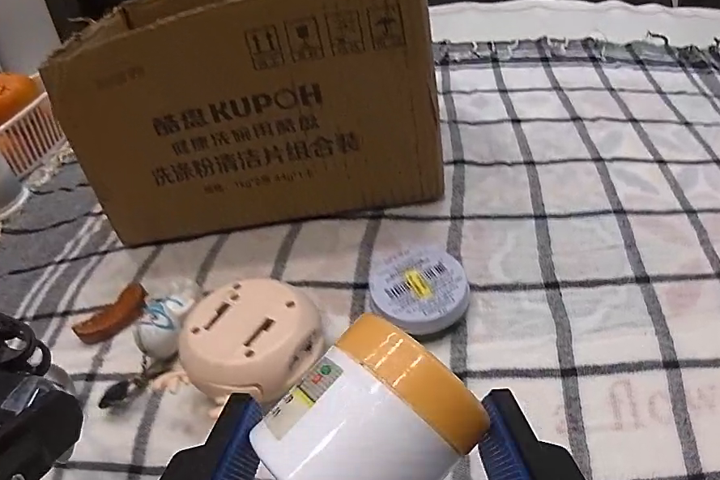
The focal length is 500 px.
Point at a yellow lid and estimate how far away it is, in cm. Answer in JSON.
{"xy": [413, 378], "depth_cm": 9.3}
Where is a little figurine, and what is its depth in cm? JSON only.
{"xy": [160, 327], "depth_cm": 24.8}
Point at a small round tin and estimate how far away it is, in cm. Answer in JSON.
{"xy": [419, 292], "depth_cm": 24.2}
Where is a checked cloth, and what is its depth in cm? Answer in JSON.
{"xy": [645, 363], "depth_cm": 21.1}
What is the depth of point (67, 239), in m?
0.368
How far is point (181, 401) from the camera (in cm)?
24.0
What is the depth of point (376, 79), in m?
0.251
